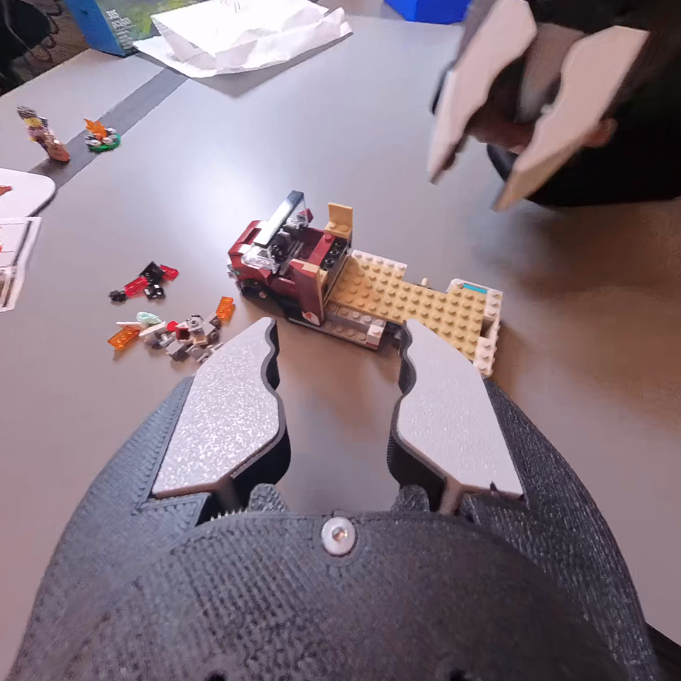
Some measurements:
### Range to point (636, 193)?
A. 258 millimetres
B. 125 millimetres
A

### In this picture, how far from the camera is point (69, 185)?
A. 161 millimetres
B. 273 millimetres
B

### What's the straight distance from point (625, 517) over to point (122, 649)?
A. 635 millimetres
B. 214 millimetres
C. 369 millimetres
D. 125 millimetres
B

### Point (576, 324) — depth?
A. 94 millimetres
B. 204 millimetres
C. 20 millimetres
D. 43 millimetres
B

